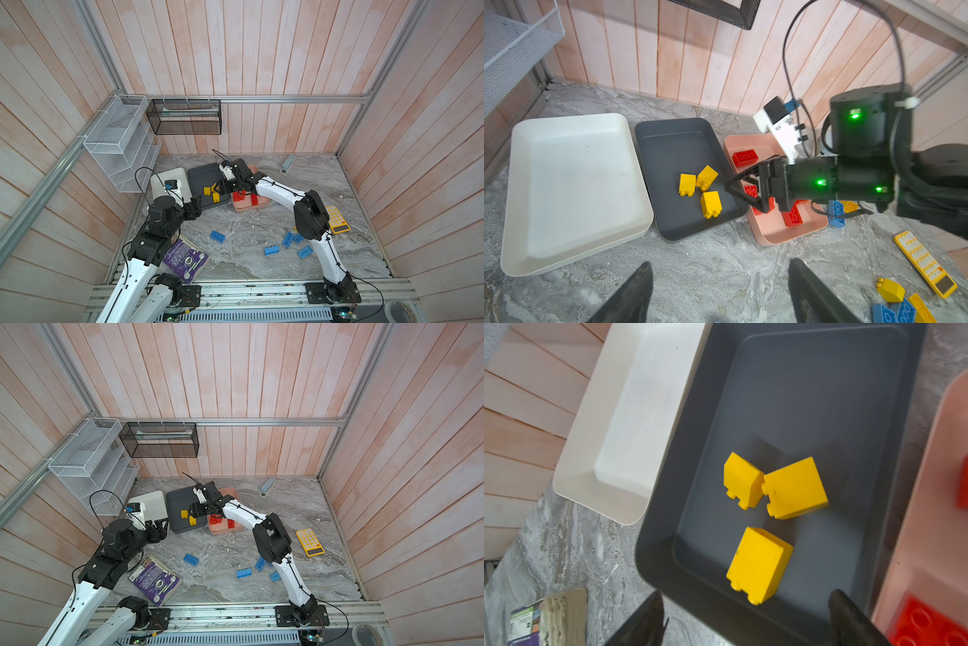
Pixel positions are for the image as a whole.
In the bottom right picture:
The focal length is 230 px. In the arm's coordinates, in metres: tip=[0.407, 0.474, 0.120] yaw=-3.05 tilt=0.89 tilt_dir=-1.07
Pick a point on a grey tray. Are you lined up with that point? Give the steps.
Grey tray: pixel (823, 397)
Spot straight below the gripper: (797, 580)
Offset right in the image ~ 0.035 m
Offset up in the image ~ 0.144 m
Image right, in the arm's axes = (cos(yaw), sin(yaw)) = (cos(-3.05), sin(-3.05)) = (-0.996, -0.091)
Image up, in the arm's axes = (-sin(yaw), cos(yaw)) = (0.091, -0.996)
Move = offset right * image right + offset up * image up = 0.035 * (-0.996, -0.091) + 0.144 * (0.091, -0.996) = (-0.022, -0.147) m
Target = tip + move = (0.407, 0.474) + (-0.022, -0.147) = (0.385, 0.327) m
Distance to move = sqrt((-0.022)**2 + (-0.147)**2) = 0.149 m
Lined up (within 0.02 m)? 0.149 >= 0.02, so no
